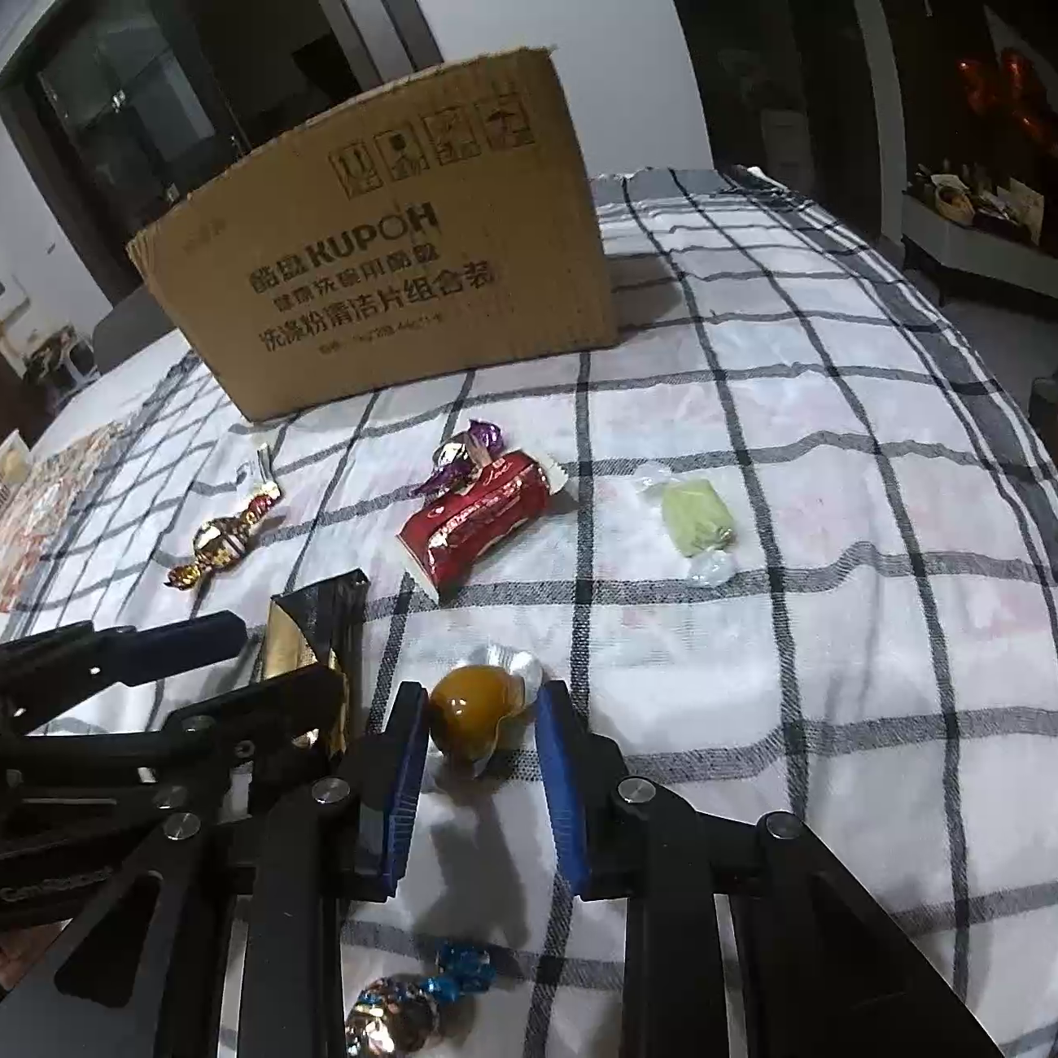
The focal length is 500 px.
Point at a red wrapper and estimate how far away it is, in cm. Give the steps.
Location: (448, 534)
Edges: (410, 568), (544, 460)
Apparent size = √((544 - 410)² + (568 - 460)²) = 172 px
True size ≈ 5.9 cm
Depth = focal length · true size / apparent size = 500 · 5.9 / 172 = 17.2 cm
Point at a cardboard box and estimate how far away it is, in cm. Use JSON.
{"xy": [417, 233], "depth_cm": 18.2}
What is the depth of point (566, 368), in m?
0.23
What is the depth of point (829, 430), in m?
0.15
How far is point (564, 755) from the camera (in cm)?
8.8
